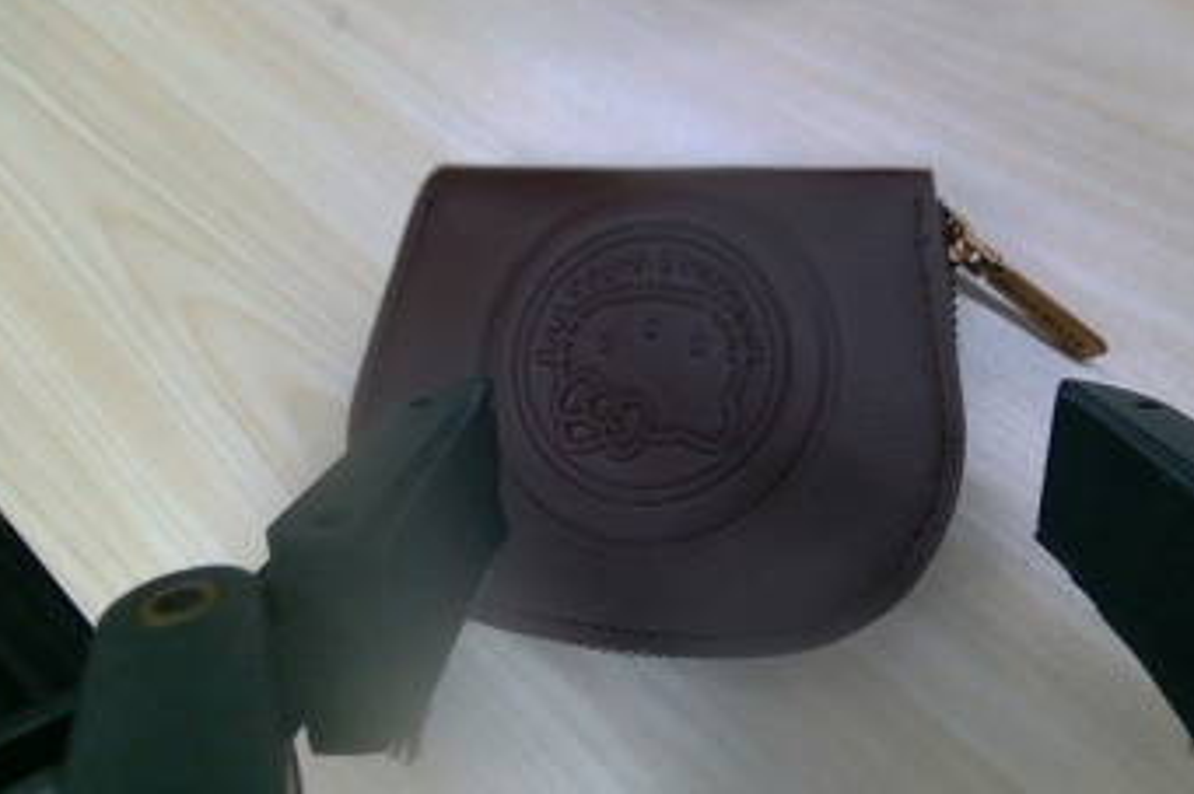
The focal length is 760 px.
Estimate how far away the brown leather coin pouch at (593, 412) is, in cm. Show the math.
Real size ≈ 10.8 cm
Edges: (355, 412), (961, 412)
Size in pixels = 961 - 355 = 606 px
Depth = focal length * real size / size in pixels = 760 * 10.8 / 606 = 13.5 cm
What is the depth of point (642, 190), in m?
0.14
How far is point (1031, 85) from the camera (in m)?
0.15
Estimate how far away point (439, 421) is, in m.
0.09
